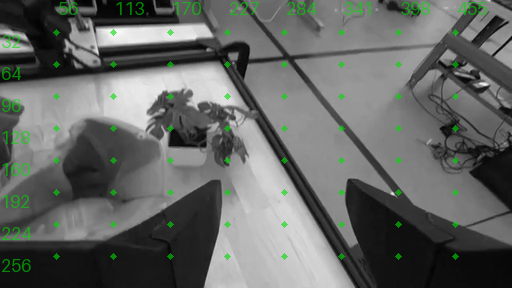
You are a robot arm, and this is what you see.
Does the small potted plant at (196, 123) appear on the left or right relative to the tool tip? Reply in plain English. Left for the small potted plant at (196, 123).
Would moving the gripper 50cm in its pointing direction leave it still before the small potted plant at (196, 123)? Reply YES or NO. NO
